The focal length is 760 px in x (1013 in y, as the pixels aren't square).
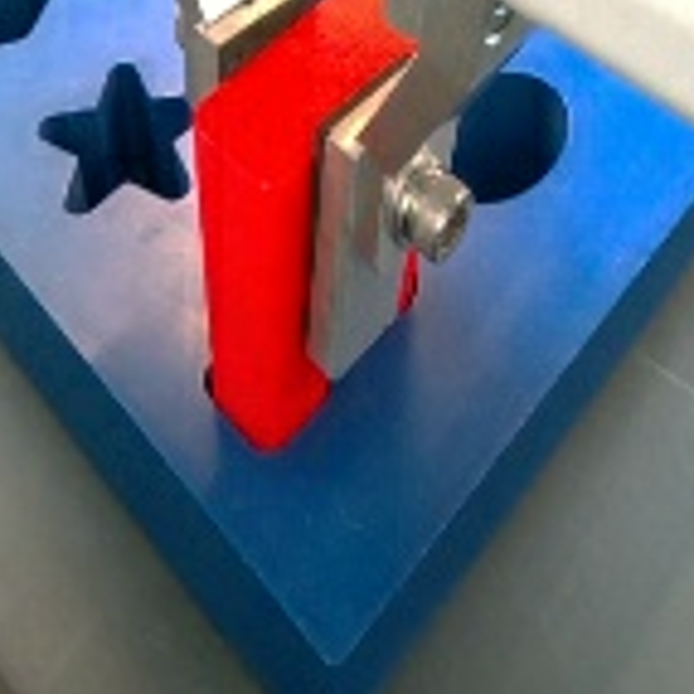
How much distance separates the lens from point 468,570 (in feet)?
0.646

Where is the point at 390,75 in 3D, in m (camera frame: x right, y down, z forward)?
(0.007, -0.034, 0.131)

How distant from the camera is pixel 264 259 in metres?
0.128

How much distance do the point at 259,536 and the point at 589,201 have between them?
0.354 ft

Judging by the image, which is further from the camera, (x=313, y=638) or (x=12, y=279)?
(x=12, y=279)

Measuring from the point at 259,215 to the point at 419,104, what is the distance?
0.028 meters

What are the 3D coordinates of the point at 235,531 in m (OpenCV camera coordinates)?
(-0.022, 0.027, 0.148)

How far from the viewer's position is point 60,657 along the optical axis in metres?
0.180

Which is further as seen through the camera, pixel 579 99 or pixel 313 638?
pixel 579 99

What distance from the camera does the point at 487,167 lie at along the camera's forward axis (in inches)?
9.81

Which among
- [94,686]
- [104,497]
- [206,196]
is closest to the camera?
[206,196]

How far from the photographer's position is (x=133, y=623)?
187 mm

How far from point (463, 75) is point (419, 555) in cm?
7.2

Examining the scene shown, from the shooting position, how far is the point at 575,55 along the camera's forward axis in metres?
0.234

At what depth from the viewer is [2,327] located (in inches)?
8.28

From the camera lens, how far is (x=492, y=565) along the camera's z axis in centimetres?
20.3

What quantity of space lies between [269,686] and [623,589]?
9.4 centimetres

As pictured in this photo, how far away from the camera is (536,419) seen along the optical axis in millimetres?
174

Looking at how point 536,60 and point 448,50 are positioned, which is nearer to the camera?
point 448,50

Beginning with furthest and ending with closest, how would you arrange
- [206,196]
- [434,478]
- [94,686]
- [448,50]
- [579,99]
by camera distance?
[579,99] → [94,686] → [434,478] → [206,196] → [448,50]

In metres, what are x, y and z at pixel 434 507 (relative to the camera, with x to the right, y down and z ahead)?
(0.017, 0.024, 0.154)

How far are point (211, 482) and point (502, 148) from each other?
13.7cm
